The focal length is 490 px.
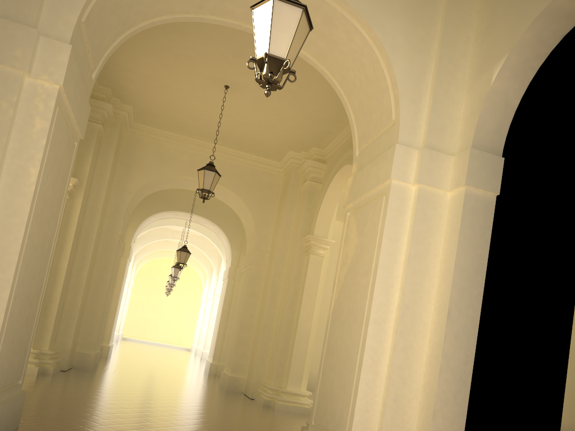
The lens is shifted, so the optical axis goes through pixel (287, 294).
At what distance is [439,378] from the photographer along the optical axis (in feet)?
17.1

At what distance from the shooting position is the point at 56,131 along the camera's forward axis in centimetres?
502

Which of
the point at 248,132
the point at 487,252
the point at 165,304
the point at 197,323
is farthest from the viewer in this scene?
the point at 165,304

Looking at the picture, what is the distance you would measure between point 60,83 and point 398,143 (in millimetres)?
3620

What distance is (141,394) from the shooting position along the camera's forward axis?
10.0 meters

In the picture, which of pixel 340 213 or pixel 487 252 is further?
pixel 340 213

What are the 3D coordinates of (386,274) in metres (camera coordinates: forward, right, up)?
(5.57, 1.12, 0.22)

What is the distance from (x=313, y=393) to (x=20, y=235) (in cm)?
1404

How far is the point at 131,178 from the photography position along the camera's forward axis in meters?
13.1

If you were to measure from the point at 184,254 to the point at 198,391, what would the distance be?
5510 millimetres

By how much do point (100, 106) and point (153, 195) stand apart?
6522 millimetres

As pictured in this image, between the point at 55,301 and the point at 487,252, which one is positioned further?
the point at 55,301

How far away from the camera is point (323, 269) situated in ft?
41.1

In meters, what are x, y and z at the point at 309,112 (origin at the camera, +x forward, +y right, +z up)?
(10.78, 0.49, 3.98)

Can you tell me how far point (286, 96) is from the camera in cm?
1025

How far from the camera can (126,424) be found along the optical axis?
698 cm

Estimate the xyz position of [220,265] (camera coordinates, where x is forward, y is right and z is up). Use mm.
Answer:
(27159, -3675, 1588)

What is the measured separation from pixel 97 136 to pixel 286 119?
4.38 meters

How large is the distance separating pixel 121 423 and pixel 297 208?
7.82 m

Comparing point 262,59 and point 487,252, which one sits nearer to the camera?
point 262,59

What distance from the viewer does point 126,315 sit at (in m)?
33.1

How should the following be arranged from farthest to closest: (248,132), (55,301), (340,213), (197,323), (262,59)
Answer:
(197,323) > (340,213) > (248,132) > (55,301) > (262,59)

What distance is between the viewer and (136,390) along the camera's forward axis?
10.4 m
